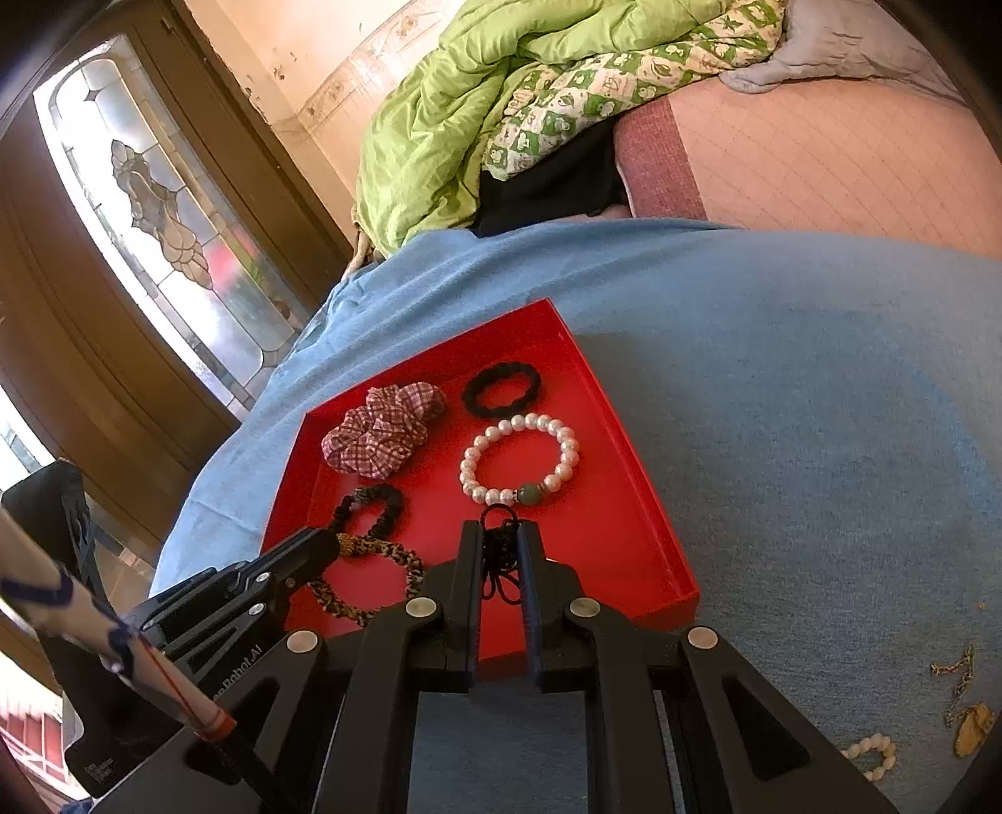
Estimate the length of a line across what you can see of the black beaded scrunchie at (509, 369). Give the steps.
Physical span ≈ 5.6 cm
Opposite edges: (465, 406), (540, 376)
Apparent span = sqrt((540 - 465)^2 + (406 - 376)^2) = 81 px
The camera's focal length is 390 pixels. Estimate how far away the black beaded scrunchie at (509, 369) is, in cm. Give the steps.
Depth = focal length * physical span / apparent span = 390 * 5.6 / 81 = 27.0 cm
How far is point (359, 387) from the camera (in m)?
0.310
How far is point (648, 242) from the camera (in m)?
0.352
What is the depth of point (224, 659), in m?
0.077
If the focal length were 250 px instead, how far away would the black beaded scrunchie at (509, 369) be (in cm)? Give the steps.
Depth = focal length * physical span / apparent span = 250 * 5.6 / 81 = 17.3 cm
